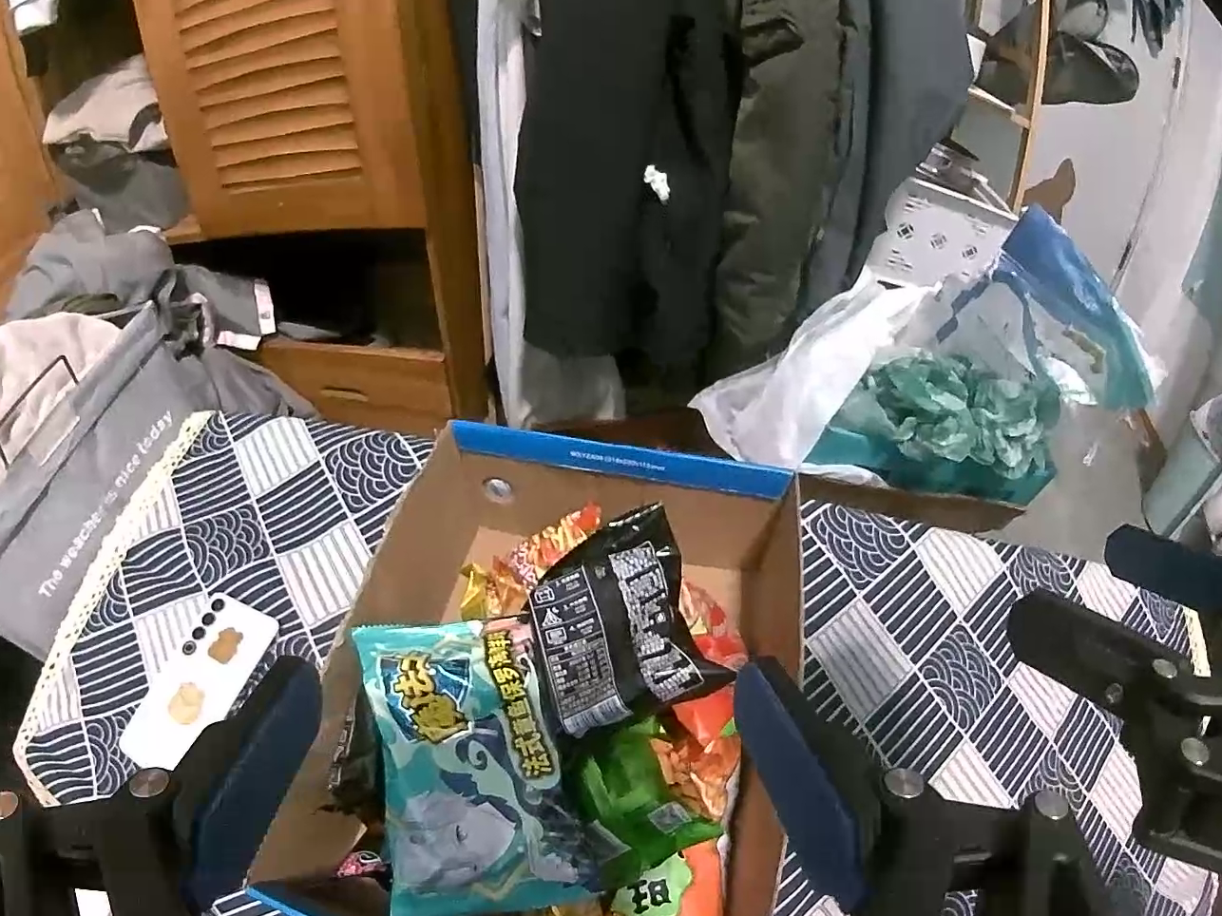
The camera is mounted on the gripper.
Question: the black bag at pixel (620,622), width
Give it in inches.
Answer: The black bag at pixel (620,622): about 2.9 inches.

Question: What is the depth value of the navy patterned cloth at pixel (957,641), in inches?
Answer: I'd estimate 14.2 inches.

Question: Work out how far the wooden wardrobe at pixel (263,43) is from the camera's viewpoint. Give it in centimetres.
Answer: The wooden wardrobe at pixel (263,43) sits about 47.2 centimetres away.

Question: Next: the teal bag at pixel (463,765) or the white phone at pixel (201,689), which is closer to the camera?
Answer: The teal bag is in front.

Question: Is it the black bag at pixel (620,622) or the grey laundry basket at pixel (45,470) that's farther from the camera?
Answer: The farther one is the grey laundry basket.

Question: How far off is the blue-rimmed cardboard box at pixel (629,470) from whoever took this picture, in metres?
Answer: 0.358 metres.

